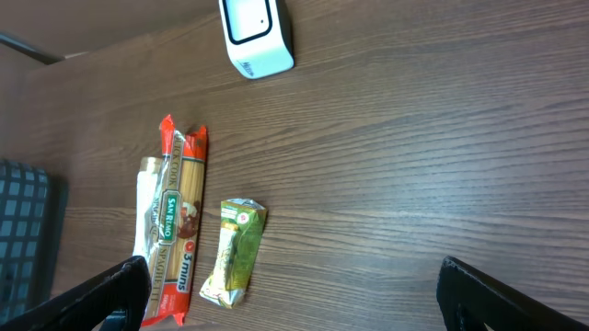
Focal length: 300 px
- does the surface at x=374, y=295 sit closer to the lens than the surface at x=280, y=45 does
Return a boolean.
- True
- Is it the surface at x=534, y=122 or the surface at x=272, y=307 that's closer to the camera?
- The surface at x=534, y=122
- Is the surface at x=570, y=158 located more distant from the camera compared to the surface at x=287, y=244? Return a boolean.
- False
- Distance of the surface at x=548, y=105 from camera < 70 centimeters? Return a boolean.
- True
- The surface at x=548, y=105 is how far from the surface at x=280, y=45?
- 32.4 centimeters
